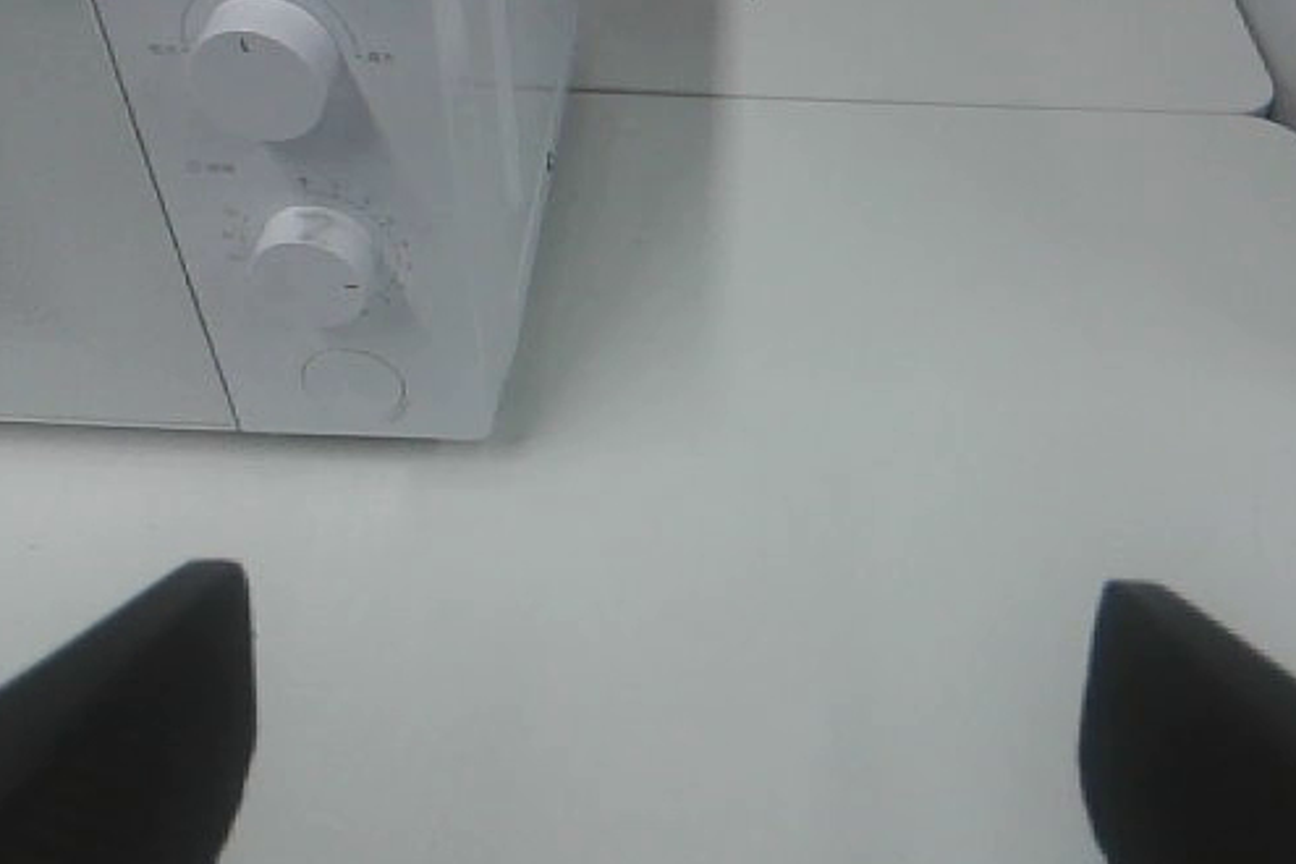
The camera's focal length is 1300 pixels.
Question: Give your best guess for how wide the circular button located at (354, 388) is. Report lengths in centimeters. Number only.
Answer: 3.4

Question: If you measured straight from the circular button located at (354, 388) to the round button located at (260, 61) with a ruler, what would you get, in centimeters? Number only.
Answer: 14.6

